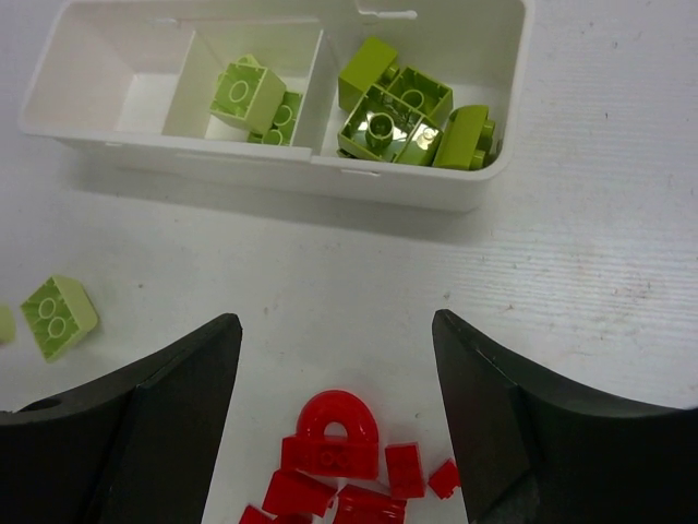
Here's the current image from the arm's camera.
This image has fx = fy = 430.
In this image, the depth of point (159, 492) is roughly 8.7 centimetres.
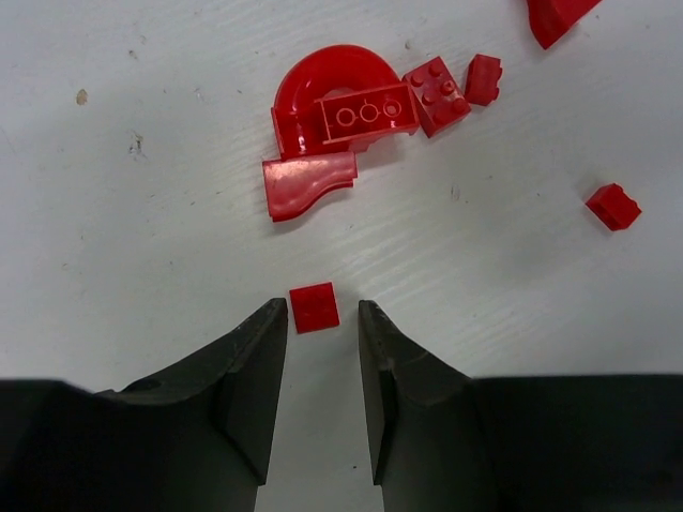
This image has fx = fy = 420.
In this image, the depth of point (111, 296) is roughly 15.0 centimetres.
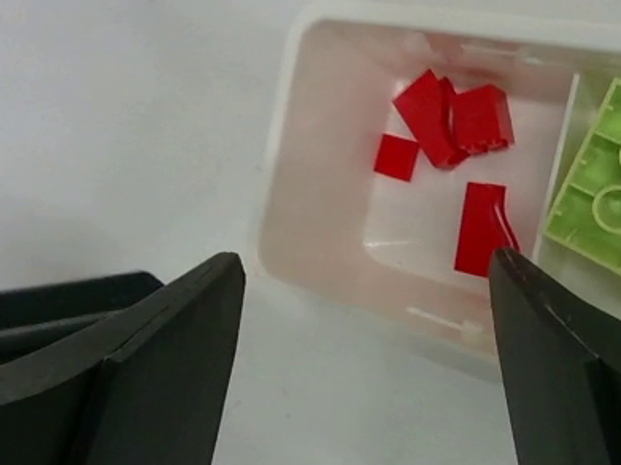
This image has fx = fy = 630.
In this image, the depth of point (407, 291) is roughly 23.6 centimetres.
